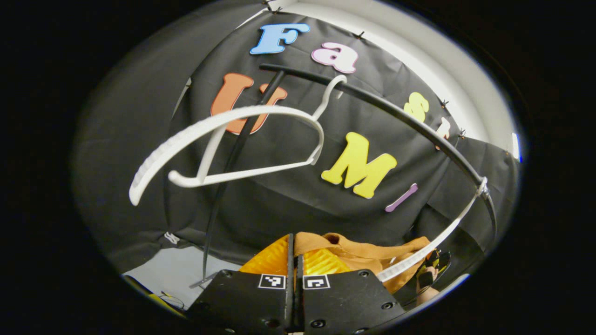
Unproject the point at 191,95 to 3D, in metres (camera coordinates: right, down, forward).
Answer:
(-0.510, -0.408, 0.490)

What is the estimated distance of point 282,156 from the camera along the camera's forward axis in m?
0.617

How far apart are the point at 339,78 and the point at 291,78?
0.485m

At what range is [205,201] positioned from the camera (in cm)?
70.9

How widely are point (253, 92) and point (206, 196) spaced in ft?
2.097

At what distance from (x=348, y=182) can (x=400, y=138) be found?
0.382 meters

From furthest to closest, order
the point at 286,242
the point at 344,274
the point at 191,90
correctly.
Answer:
the point at 191,90 > the point at 286,242 > the point at 344,274

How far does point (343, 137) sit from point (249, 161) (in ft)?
1.370

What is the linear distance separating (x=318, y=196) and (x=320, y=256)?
0.598 m

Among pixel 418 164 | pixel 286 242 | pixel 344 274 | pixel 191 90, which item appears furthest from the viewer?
pixel 418 164

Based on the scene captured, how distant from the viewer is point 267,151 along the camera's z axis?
0.608 m

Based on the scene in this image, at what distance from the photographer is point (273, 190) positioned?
655 mm

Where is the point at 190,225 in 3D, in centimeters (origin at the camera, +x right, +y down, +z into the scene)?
(-74.6, 43.4, 76.7)

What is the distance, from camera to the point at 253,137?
0.584 metres

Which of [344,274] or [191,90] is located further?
[191,90]

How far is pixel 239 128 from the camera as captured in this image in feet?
1.855

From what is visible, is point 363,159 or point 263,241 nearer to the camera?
point 363,159

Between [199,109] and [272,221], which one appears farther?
[272,221]

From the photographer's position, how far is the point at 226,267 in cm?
81.6

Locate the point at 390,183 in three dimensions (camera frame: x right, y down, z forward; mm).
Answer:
(505, 81, 696)

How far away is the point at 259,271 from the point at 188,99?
808 millimetres

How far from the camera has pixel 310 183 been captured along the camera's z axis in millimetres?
657

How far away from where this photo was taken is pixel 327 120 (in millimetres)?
579
